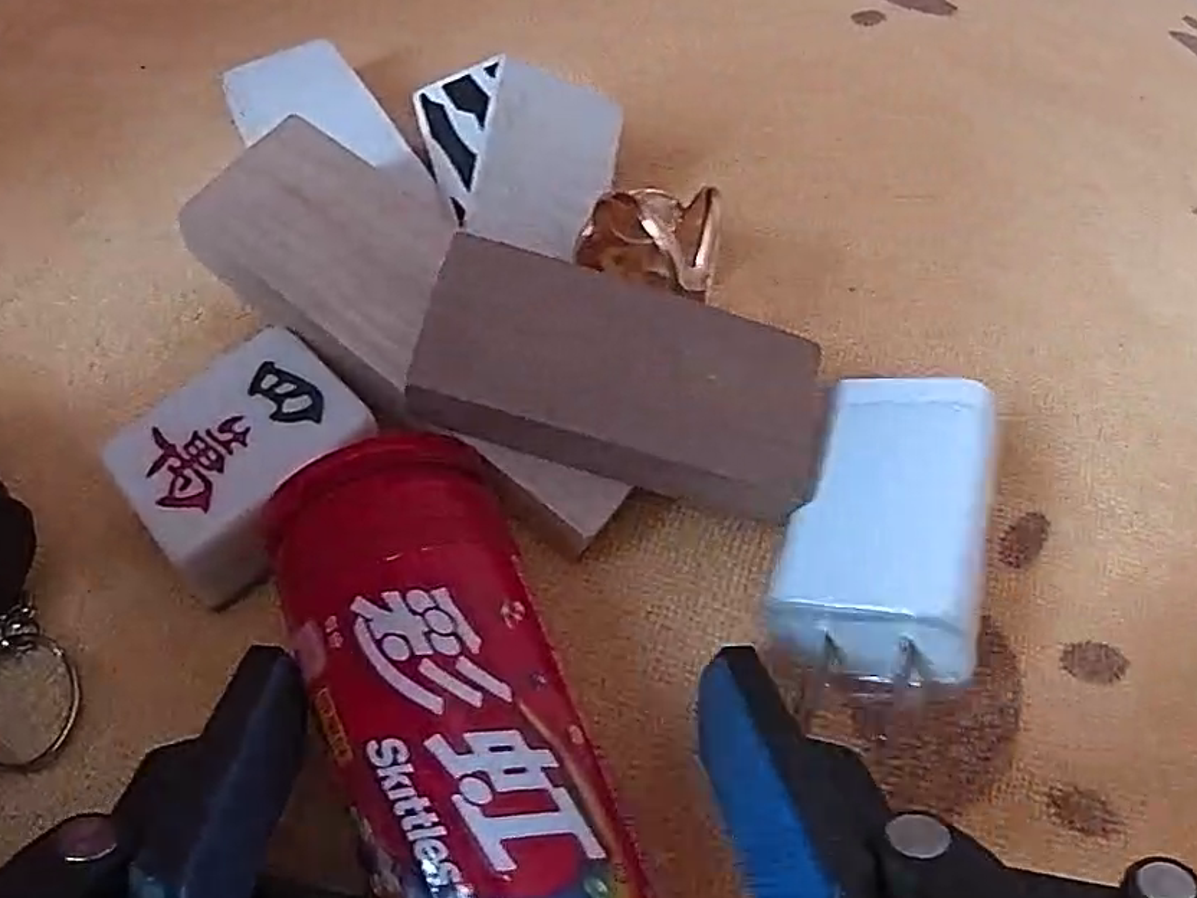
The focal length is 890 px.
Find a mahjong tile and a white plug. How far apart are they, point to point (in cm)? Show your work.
Mahjong tile: pixel (230, 459), depth ≈ 13.1 cm
White plug: pixel (892, 531), depth ≈ 11.7 cm
Gap across the image ≈ 9.7 cm
Depth gap = 13.1 - 11.7 = 1.4 cm
Distance = √(gap across the image² + depth gap²) = √(9.7² + 1.4²) = 9.8 cm
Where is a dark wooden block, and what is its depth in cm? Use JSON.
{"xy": [619, 373], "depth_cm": 12.6}
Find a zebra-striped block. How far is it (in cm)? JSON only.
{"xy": [468, 128], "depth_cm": 16.3}
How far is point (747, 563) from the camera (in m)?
0.139
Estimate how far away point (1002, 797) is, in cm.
11.3
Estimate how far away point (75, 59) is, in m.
0.246
